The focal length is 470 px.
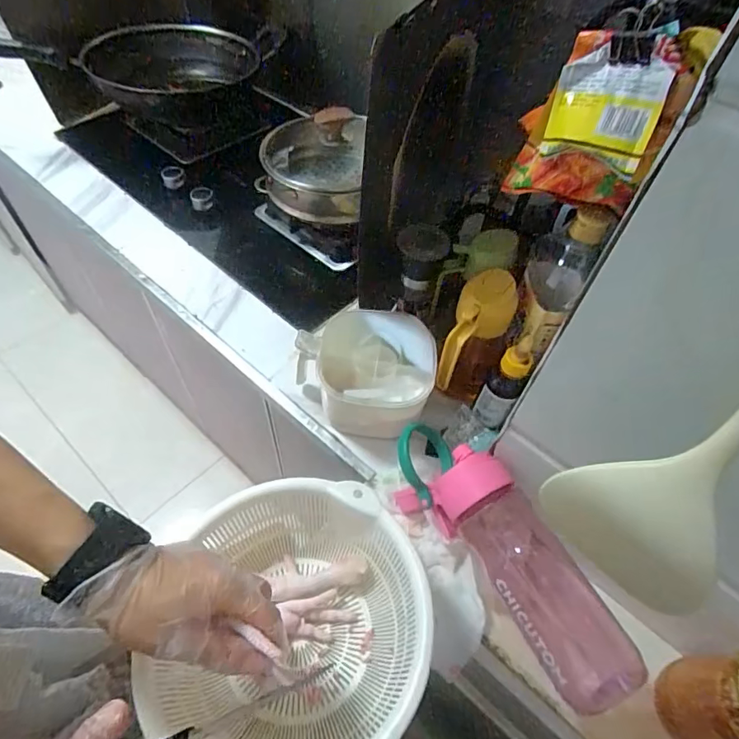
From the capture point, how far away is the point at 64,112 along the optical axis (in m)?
0.908

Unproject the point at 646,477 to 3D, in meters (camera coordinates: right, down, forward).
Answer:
(0.139, 0.055, 0.239)

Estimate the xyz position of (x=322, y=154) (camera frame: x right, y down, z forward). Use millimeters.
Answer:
(-85, -385, 851)

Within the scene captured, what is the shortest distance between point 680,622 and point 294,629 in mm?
386

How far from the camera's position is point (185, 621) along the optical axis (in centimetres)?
29.9

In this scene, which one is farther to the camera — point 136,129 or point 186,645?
point 136,129

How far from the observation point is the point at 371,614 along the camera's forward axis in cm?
46.8

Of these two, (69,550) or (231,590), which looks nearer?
(69,550)

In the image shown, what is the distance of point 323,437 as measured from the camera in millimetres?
605

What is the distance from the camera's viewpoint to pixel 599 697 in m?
0.388

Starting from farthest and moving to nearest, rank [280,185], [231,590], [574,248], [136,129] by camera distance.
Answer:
[136,129] > [280,185] > [574,248] > [231,590]

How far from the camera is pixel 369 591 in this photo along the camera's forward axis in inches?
18.75

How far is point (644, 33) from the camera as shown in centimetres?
36.6

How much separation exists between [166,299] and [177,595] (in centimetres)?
53.0

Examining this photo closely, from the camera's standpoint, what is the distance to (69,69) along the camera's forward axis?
83.1 cm

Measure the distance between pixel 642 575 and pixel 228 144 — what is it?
96.3cm

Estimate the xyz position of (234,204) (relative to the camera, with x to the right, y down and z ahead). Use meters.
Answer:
(-0.243, -0.298, 0.857)

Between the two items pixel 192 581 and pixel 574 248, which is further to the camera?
pixel 574 248

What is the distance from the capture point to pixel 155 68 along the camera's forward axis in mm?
976

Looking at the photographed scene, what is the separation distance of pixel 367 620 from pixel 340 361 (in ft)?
0.914

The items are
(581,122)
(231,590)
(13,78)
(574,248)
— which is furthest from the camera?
(13,78)

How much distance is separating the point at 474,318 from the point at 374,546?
259 mm

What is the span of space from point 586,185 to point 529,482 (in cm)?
28.8
